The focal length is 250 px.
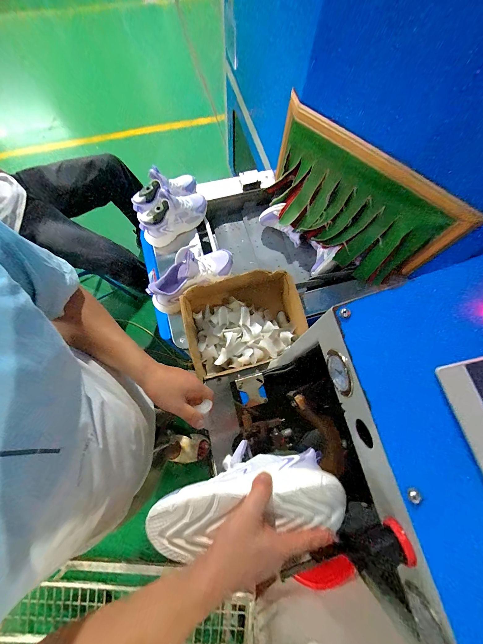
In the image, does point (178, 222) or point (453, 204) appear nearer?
point (453, 204)

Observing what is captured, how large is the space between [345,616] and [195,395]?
979 mm

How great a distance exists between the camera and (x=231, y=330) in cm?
69.9

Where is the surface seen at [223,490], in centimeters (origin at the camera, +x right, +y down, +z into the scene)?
(-2.4, 23.1, 33.8)

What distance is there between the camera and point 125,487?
1.209ft

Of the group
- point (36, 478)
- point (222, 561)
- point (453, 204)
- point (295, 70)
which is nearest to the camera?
point (36, 478)

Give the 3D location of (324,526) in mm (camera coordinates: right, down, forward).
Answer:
(114, 281, 340)

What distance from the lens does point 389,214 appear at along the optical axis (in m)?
0.686

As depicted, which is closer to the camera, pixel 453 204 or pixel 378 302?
pixel 378 302

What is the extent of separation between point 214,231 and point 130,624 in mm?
973

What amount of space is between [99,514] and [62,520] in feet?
0.217

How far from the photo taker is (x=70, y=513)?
287 millimetres

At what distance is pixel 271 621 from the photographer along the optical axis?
2.804ft

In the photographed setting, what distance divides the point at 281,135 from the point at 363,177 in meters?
0.357

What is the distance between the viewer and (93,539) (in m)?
0.364

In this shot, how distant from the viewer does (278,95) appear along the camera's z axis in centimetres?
80.5

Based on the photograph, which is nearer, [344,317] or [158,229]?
[344,317]

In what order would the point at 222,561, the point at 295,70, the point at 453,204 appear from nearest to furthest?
the point at 222,561
the point at 453,204
the point at 295,70

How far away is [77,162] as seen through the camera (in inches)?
44.54

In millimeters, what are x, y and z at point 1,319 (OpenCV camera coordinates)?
(-214, -2, 219)

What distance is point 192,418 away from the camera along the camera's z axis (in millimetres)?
415

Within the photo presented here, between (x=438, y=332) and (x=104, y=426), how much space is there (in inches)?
16.33

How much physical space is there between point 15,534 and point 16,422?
0.097 meters
